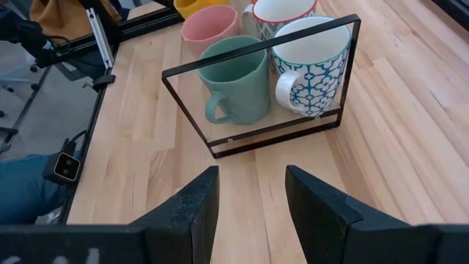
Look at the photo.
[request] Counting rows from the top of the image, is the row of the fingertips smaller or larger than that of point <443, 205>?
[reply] smaller
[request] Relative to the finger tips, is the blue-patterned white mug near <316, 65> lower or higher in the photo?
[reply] higher
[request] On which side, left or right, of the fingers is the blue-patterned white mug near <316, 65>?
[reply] right
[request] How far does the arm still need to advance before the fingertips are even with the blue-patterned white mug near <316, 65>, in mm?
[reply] 157 millimeters
